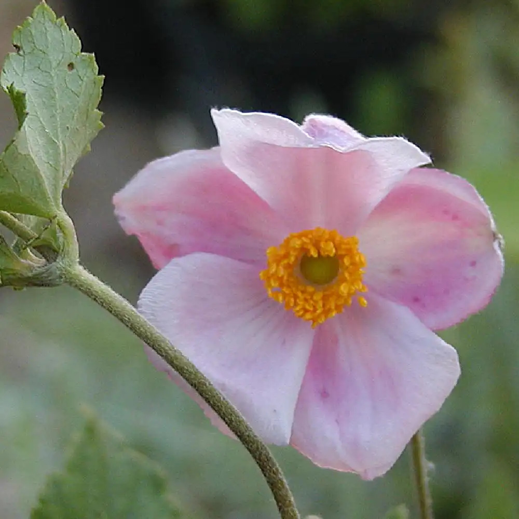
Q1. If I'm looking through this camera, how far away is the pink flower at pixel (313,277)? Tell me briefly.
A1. Its depth is about 17.5 cm.

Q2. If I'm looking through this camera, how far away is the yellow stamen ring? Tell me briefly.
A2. Its depth is about 17.5 cm.

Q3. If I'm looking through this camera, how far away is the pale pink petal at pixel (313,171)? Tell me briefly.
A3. Its depth is about 16.4 cm.

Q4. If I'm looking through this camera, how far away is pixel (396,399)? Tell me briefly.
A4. Its depth is about 15.9 cm.

